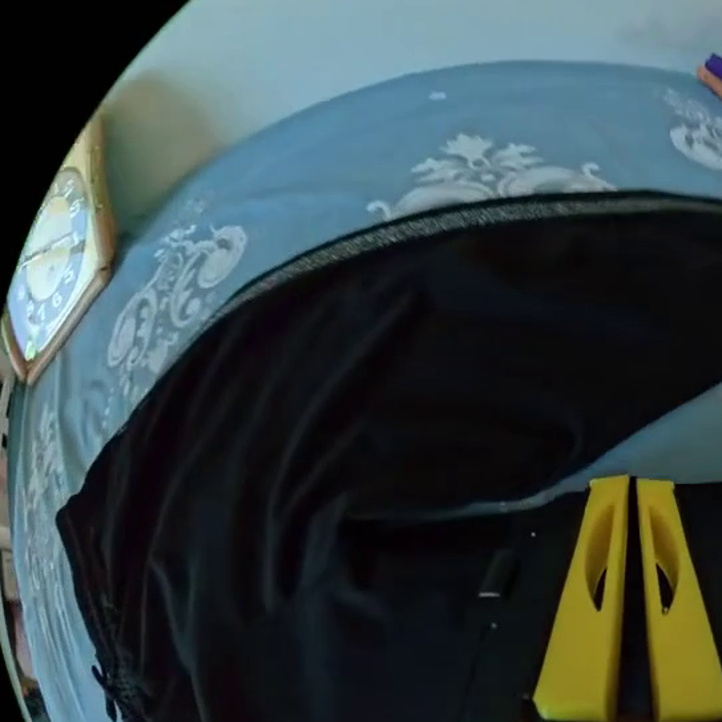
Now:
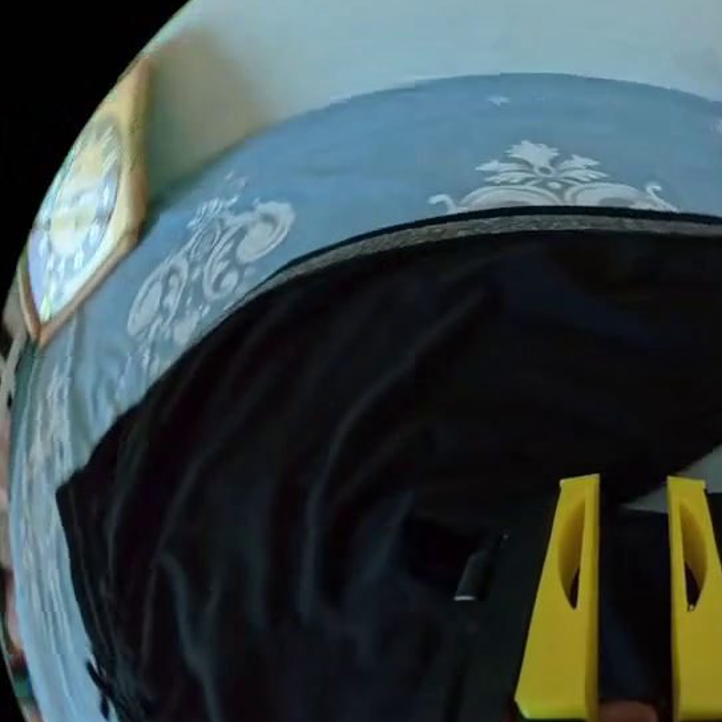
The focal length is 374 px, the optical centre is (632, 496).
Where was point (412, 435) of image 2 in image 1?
[353, 439]
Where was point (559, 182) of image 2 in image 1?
[492, 174]
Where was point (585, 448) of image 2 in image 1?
[512, 437]
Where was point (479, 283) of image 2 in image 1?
[411, 286]
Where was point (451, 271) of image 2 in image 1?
[385, 277]
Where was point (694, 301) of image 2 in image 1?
[628, 279]
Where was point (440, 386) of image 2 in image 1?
[376, 389]
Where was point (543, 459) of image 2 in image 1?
[471, 451]
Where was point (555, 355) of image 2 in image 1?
[482, 348]
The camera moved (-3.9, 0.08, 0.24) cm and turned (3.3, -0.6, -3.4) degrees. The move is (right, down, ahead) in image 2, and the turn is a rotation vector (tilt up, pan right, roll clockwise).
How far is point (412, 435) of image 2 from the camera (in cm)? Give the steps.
In image 1: (353, 439)
Lens distortion: too large to triangulate
Estimated depth ≈ 18.1 cm
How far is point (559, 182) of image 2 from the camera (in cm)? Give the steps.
In image 1: (492, 174)
Lens distortion: too large to triangulate
Estimated depth ≈ 26.6 cm
